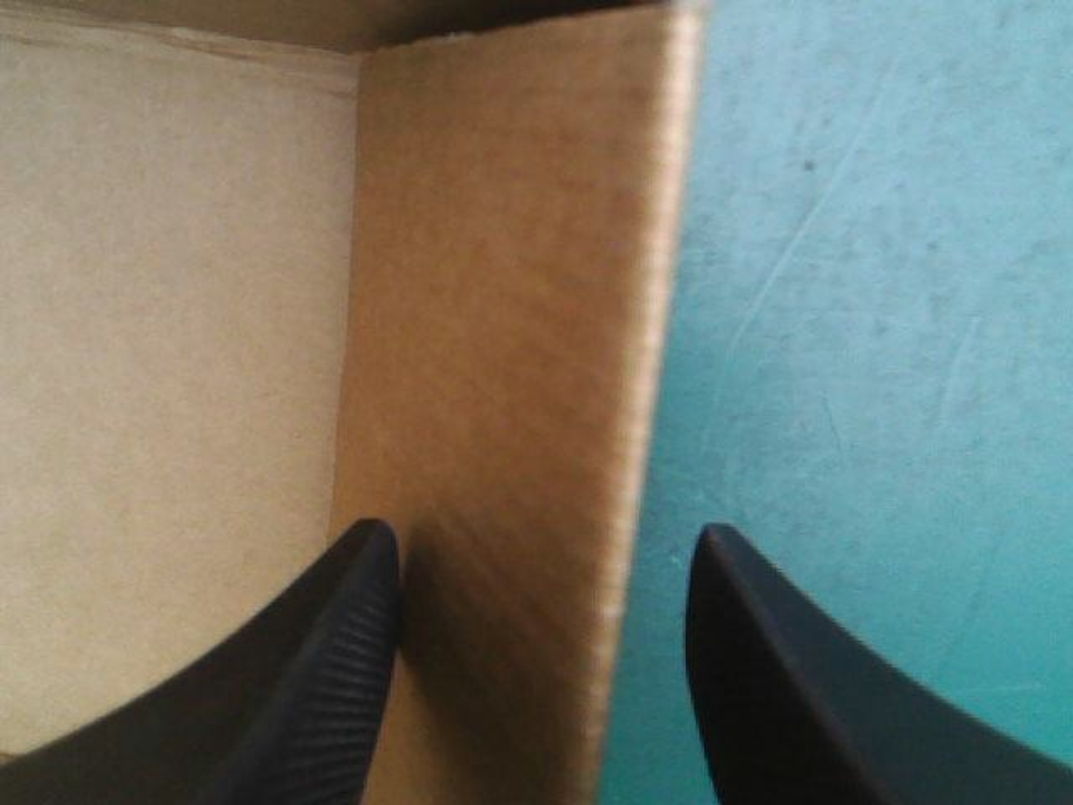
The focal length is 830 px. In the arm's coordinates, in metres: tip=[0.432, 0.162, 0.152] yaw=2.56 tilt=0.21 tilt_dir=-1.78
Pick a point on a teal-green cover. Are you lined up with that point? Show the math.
Teal-green cover: at (865, 398)
Going straight down, the gripper lands at: (543, 581)
Error right in the picture ≈ 0.065 m
Error up in the picture ≈ 0.015 m
Picture right, in the arm's axes = (cos(yaw), sin(yaw)) = (cos(2.56), sin(2.56)) = (-0.836, 0.549)
Picture up, in the arm's axes = (-sin(yaw), cos(yaw)) = (-0.549, -0.836)
Move = error right × picture right + error up × picture up = 0.065 × (-0.836, 0.549) + 0.015 × (-0.549, -0.836) = (-0.063, 0.023) m
Goal = tip + move = (0.432, 0.162) + (-0.063, 0.023) = (0.369, 0.185) m
Length of the move = √((-0.063)² + 0.023²) = 0.067 m
Lined up (within 0.02 m)? 0.067 ≥ 0.02, so no
